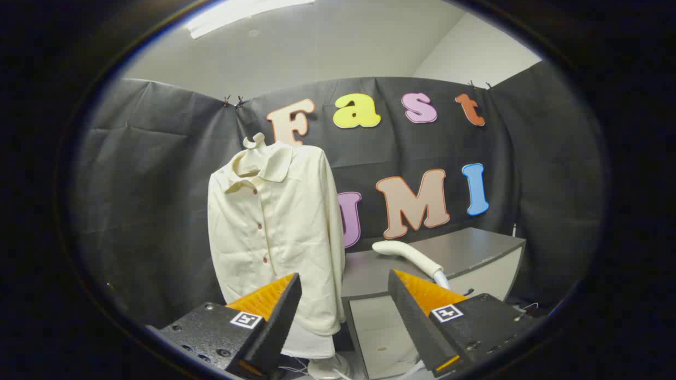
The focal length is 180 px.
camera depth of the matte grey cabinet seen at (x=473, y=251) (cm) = 34.7
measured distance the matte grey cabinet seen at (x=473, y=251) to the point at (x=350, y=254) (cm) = 39.4
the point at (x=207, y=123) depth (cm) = 66.8
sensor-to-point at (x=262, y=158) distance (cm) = 44.9
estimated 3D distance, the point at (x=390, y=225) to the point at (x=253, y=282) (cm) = 58.3
